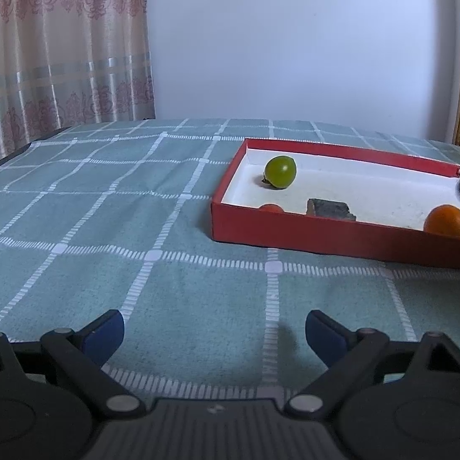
1. Please work out how wide the green fruit at pixel (280, 170) is. Measure in centimetres. A rough figure will do. Say it as you would aloud.
three centimetres
2. Estimate the distance that separates the green fruit at pixel (280, 170) and the red-rimmed white tray at pixel (390, 191). Measure in centimetres. A rough figure will do. Say it as you would aloud.
fourteen centimetres
